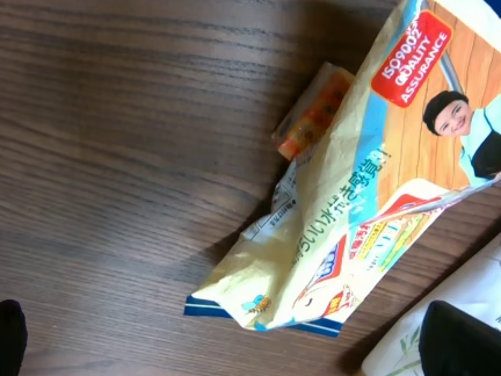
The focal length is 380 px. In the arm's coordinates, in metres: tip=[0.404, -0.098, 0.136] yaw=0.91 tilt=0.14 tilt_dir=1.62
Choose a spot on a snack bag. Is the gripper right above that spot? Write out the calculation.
Snack bag: pixel (463, 106)
Spot straight below the gripper: (189, 160)
Gap right in the picture: about 0.100 m
Gap up in the picture: about 0.046 m
Picture right, in the arm's axes = (cos(yaw), sin(yaw)) = (cos(0.91), sin(0.91)) = (0.614, 0.790)
Picture up, in the arm's axes = (-sin(yaw), cos(yaw)) = (-0.790, 0.614)
Move = gap right * picture right + gap up * picture up = 0.100 * (0.614, 0.790) + 0.046 * (-0.790, 0.614) = (0.025, 0.107) m
Target = tip + move = (0.404, -0.098) + (0.025, 0.107) = (0.429, 0.009) m
Length of the move = sqrt(0.025^2 + 0.107^2) = 0.110 m
Lined up (within 0.02 m)? 0.110 >= 0.02, so no
